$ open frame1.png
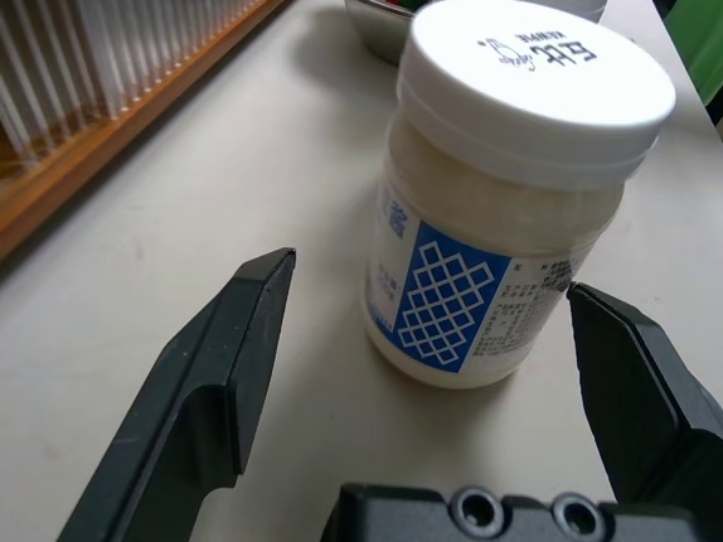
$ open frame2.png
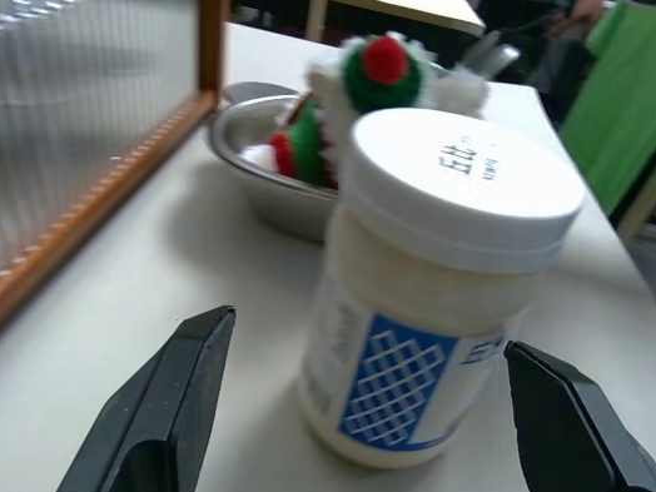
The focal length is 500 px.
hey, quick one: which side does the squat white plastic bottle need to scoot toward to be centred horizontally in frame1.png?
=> left
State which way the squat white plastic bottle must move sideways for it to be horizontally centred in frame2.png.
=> left
